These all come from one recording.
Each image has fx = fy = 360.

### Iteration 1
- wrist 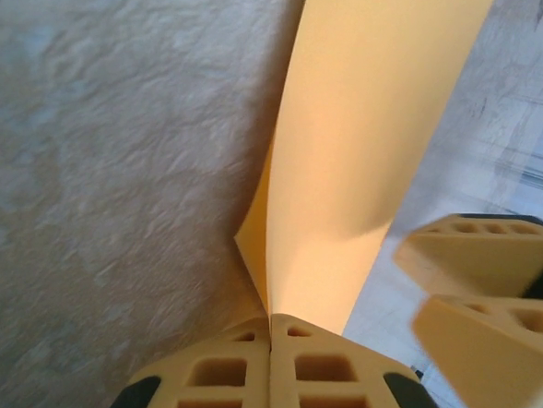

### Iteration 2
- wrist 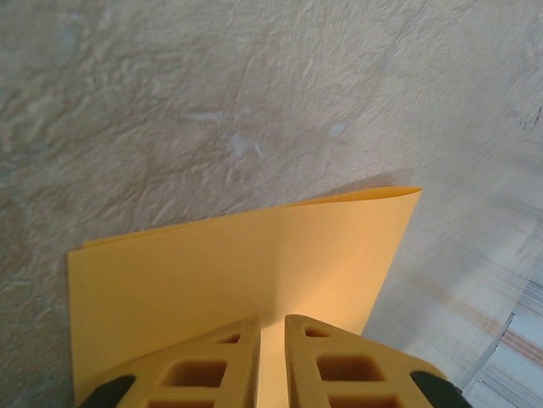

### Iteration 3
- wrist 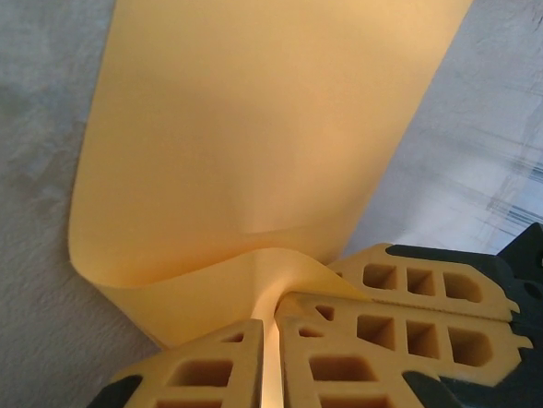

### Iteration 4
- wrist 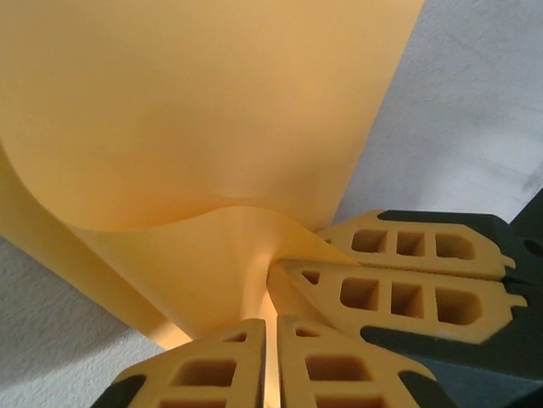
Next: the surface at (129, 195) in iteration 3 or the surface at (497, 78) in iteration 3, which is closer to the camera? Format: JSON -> {"answer": "surface at (129, 195) in iteration 3"}
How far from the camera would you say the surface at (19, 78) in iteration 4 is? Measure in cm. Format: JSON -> {"answer_cm": 5.3}
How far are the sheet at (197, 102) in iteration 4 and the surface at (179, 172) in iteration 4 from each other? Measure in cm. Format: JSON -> {"answer_cm": 1.6}
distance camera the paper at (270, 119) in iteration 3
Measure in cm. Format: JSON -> {"answer_cm": 7.6}
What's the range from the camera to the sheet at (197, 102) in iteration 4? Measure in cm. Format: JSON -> {"answer_cm": 7.5}
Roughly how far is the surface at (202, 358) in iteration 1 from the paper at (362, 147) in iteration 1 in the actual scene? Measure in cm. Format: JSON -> {"answer_cm": 7.7}
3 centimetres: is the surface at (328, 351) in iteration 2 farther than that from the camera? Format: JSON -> {"answer": true}
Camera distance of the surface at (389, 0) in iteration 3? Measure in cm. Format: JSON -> {"answer_cm": 8.8}
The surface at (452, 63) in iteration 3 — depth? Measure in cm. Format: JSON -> {"answer_cm": 13.5}
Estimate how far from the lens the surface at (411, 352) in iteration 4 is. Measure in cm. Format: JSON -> {"answer_cm": 8.1}
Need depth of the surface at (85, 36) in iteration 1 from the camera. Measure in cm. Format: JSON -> {"answer_cm": 4.5}
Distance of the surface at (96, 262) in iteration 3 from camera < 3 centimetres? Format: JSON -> {"answer": false}
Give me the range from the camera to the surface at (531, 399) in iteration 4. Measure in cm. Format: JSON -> {"answer_cm": 9.1}
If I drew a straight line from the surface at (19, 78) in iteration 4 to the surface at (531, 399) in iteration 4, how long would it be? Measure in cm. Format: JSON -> {"answer_cm": 12.9}
